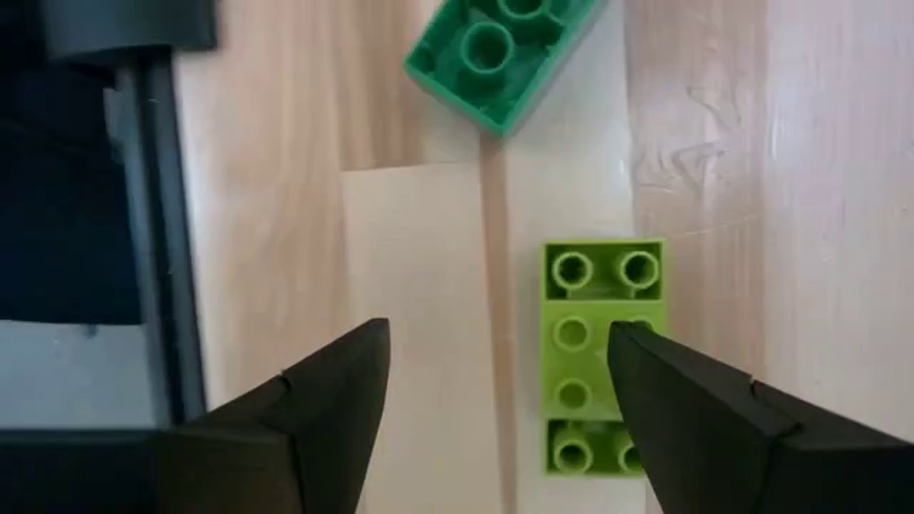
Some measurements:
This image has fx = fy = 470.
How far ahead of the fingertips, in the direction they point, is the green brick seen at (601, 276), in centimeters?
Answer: 1.8 cm
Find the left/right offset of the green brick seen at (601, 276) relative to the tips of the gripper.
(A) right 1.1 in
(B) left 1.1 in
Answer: A
